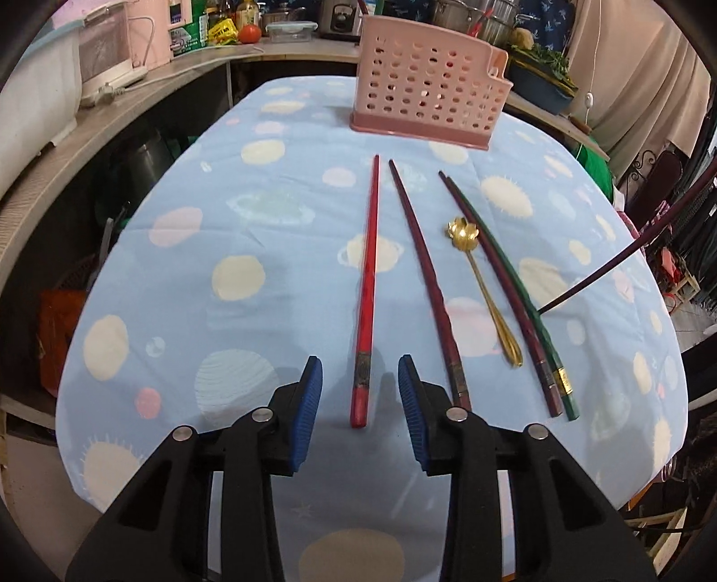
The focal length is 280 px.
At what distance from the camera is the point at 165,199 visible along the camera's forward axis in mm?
193

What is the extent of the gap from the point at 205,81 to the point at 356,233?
0.611 metres

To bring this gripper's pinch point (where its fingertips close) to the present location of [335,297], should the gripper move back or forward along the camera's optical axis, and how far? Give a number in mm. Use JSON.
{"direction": "forward", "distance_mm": 32}

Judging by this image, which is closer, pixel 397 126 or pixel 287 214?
pixel 287 214

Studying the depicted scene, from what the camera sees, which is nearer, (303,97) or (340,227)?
(340,227)

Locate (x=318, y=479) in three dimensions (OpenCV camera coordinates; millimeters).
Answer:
(-19, 90, 107)

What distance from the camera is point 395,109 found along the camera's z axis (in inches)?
10.29

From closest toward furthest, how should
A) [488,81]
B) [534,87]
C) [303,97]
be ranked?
[488,81]
[303,97]
[534,87]

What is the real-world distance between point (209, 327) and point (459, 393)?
0.145m

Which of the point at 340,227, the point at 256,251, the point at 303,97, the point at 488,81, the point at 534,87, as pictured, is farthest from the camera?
the point at 534,87

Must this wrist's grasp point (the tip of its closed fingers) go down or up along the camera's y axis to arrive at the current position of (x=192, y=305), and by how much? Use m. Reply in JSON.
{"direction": "up", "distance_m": 0.025}

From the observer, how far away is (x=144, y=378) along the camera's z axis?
117 mm

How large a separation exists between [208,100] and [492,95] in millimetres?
630

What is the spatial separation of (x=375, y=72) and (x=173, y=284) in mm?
279

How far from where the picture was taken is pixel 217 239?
175mm

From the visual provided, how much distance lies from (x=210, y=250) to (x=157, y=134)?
1.520 ft

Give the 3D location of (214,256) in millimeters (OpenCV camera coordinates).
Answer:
(-98, -23, 167)

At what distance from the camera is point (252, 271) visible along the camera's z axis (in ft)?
0.540

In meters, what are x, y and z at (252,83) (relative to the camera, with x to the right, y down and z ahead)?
(-0.299, -0.578, 0.566)

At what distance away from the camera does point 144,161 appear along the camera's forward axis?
0.364 m

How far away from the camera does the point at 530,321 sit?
170mm

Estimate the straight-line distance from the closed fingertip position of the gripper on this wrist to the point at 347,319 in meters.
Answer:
0.032

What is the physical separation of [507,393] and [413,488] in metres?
0.079

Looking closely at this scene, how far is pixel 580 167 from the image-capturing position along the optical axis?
15.78 inches

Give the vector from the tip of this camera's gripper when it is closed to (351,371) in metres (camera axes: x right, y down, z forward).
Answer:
(-0.004, 0.008, 0.009)

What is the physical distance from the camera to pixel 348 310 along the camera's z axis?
0.522 feet
